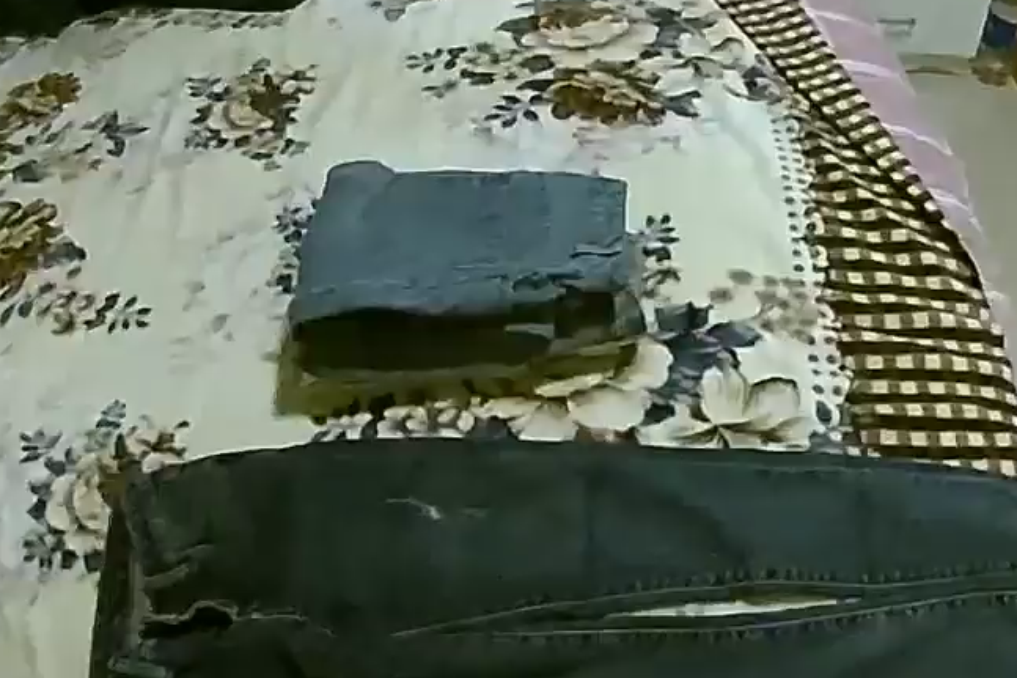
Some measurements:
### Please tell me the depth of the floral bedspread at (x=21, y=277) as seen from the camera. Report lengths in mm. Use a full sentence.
The camera sees the floral bedspread at (x=21, y=277) at a depth of 982 millimetres.

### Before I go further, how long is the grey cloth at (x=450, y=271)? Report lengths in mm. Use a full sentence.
From one end to the other, the grey cloth at (x=450, y=271) is roughly 306 millimetres.

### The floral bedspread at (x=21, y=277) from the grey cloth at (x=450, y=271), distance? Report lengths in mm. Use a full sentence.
Going straight from the floral bedspread at (x=21, y=277) to the grey cloth at (x=450, y=271) covers 583 millimetres.

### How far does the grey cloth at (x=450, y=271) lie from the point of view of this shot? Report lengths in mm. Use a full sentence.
The grey cloth at (x=450, y=271) is at a depth of 839 millimetres.

